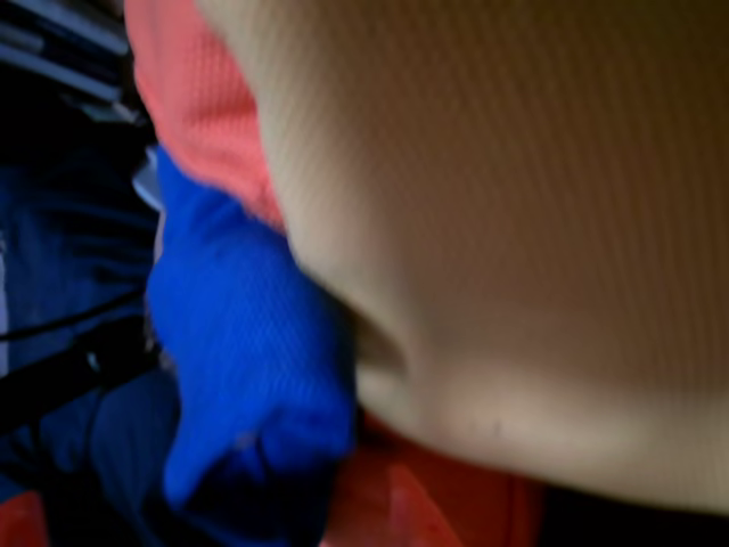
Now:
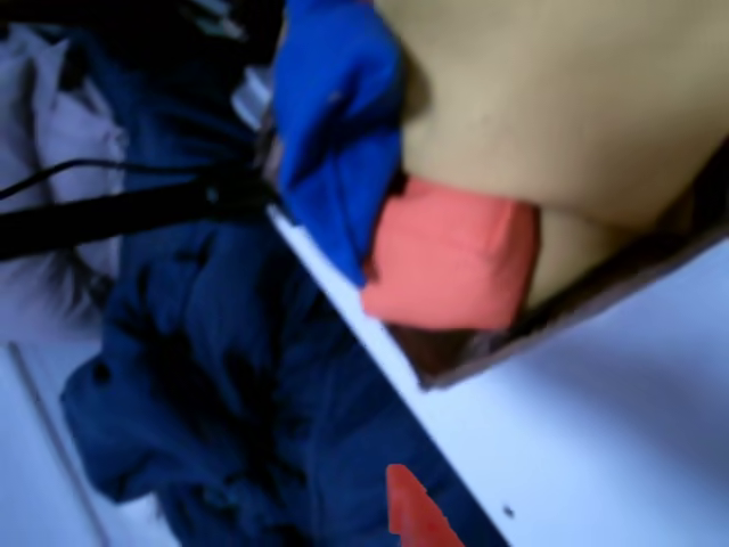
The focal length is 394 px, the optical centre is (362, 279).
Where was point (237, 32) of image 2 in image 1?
[132, 116]
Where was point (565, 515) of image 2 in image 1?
out of view
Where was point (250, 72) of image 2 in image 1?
[150, 153]
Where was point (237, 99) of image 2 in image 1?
[138, 183]
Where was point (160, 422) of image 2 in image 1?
out of view
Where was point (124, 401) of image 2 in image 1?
out of view
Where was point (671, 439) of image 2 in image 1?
out of view
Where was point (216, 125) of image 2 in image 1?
[115, 218]
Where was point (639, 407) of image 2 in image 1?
out of view
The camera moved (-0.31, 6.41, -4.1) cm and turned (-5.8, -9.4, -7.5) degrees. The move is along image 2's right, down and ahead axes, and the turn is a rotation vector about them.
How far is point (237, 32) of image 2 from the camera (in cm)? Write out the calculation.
In image 1: (132, 116)
Lens distortion: small
Corrected for the turn = (132, 116) rotated by (5.8, 9.4, 7.5) degrees = (227, 57)
Disparity in y = 57 - 32 = 25 px
Pixels from centre = 57 - 279 = -222 px
Depth = (focal length * move down - pixels from centre * move ahead) / disparity = (394 * 6.41 - (-222) * (-4.1)) / 25 = (2525.54 - 910.2) / 25 = 1615.34 / 25 = 64.6 cm
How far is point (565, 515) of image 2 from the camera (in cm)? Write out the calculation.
In image 1: out of view, so can't triangulate
Estimated depth ~ 21.4 cm
